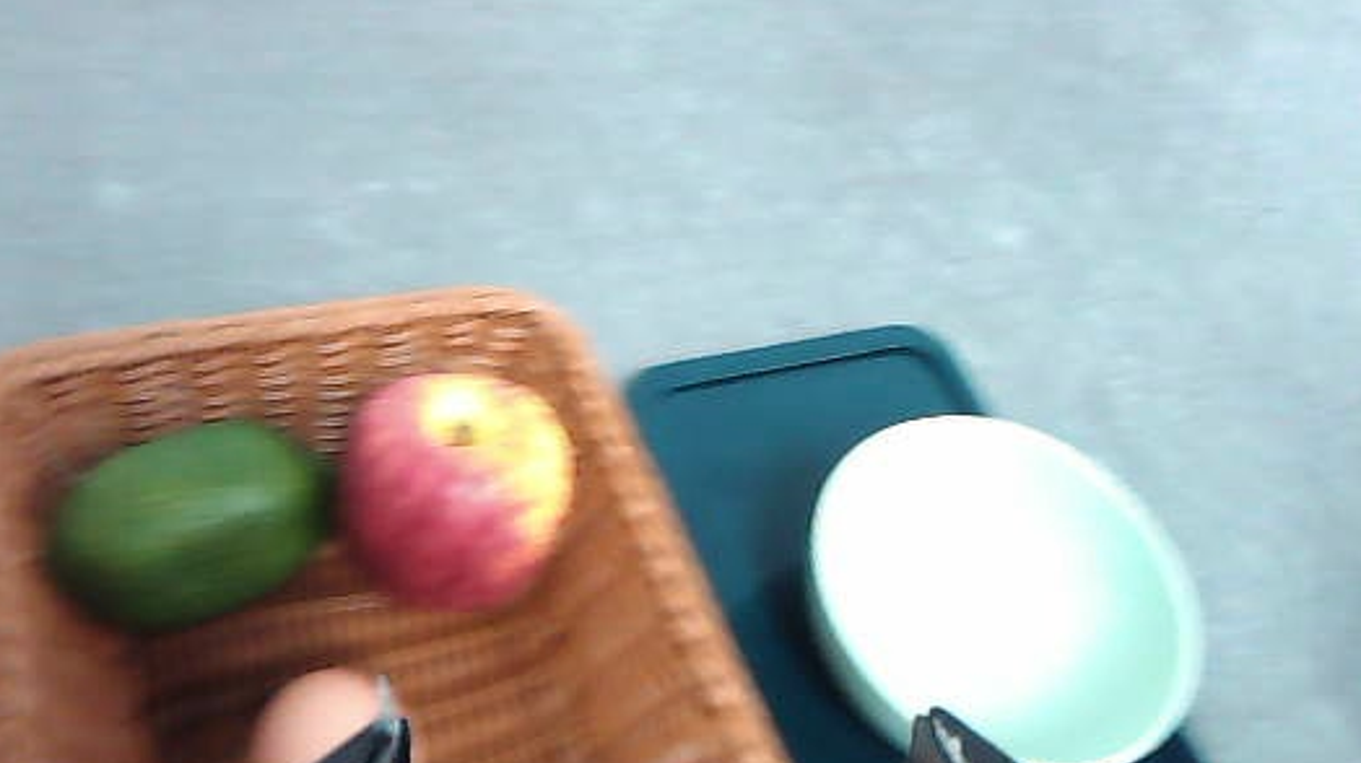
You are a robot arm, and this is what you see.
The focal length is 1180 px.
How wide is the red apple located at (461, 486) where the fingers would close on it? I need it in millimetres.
approximately 73 millimetres
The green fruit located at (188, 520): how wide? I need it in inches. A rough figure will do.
approximately 2 inches
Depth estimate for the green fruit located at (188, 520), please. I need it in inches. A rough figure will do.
approximately 13 inches
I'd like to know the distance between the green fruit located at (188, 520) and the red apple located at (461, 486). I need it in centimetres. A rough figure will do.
approximately 8 centimetres
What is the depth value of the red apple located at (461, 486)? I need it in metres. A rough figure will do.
approximately 0.35 metres
